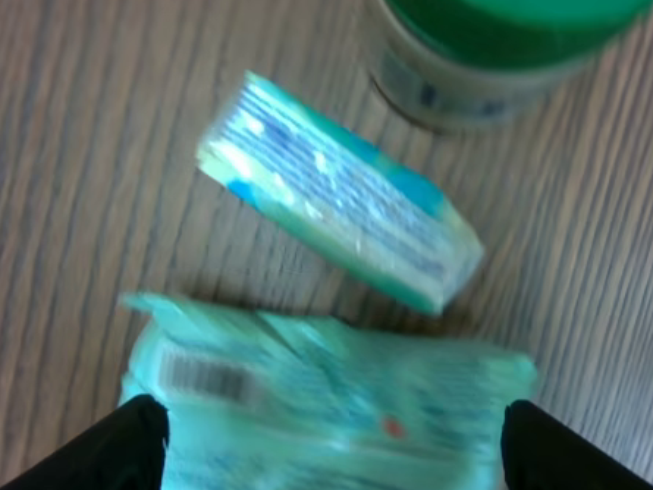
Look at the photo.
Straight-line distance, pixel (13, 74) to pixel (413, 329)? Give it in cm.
17.4
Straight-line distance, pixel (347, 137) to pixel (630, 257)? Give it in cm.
11.5
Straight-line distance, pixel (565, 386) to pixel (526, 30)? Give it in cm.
13.0
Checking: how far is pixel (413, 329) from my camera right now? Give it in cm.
17.0
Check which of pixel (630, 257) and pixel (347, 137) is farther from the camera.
pixel (630, 257)
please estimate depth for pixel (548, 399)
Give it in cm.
16.6
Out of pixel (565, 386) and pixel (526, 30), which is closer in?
pixel (526, 30)
